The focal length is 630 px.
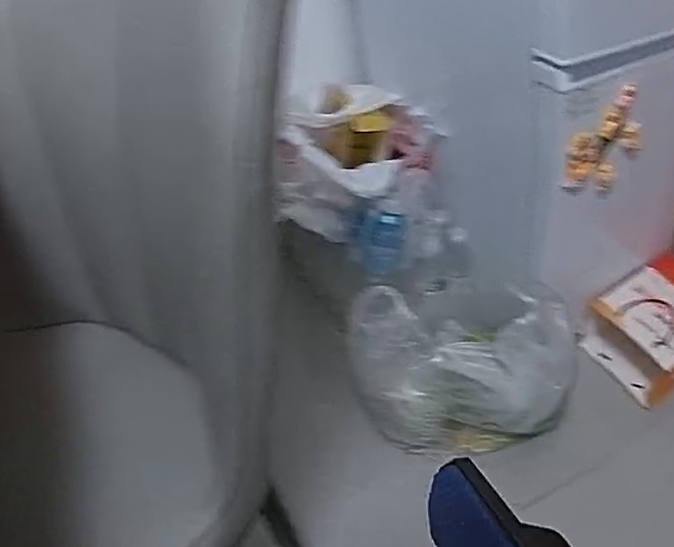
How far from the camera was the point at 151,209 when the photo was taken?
1.794 feet

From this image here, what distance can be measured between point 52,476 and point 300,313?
80.6cm

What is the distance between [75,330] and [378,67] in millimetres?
800

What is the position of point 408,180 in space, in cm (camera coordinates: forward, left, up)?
(107.0, -12.7, 15.8)

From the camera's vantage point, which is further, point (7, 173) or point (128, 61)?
point (7, 173)

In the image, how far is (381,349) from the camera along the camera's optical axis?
3.130ft

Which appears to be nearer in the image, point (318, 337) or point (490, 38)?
point (490, 38)

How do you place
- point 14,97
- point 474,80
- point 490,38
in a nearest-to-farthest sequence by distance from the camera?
point 14,97, point 490,38, point 474,80

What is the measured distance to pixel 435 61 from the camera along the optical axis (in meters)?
1.02

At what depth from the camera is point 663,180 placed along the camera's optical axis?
1045 mm

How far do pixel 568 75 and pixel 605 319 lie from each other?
49.6cm

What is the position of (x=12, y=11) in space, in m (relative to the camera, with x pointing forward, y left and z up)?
(0.544, 0.320, 0.278)

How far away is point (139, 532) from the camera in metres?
0.48

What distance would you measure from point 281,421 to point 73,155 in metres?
0.67

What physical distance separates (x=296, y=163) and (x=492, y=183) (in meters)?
0.34

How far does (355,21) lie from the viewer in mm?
1184

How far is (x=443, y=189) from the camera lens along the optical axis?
3.812 ft

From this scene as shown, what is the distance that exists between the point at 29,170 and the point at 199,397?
0.30 m

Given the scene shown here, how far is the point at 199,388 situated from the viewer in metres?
0.60

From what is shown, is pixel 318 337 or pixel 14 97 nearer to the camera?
pixel 14 97

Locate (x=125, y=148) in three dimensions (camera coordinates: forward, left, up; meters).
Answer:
(0.548, 0.192, 0.117)

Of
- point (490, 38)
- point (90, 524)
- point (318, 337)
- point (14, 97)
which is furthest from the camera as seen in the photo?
point (318, 337)

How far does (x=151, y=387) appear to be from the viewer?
608 mm
